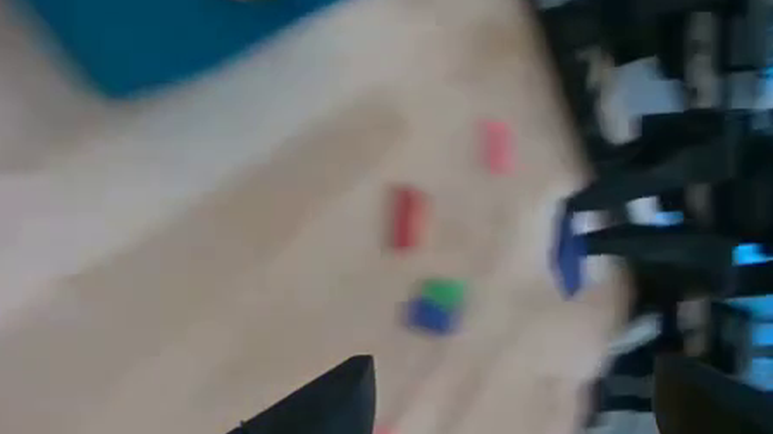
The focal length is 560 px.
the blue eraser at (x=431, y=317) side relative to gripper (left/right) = left
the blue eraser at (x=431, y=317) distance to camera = 43 cm
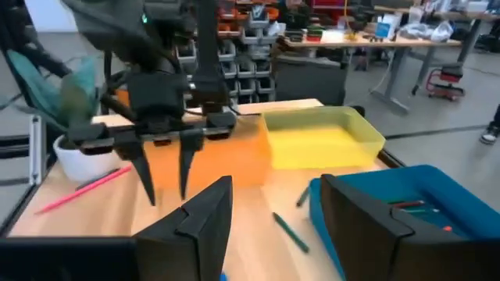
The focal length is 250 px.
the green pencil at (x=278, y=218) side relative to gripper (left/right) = right
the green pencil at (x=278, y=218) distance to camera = 43 cm
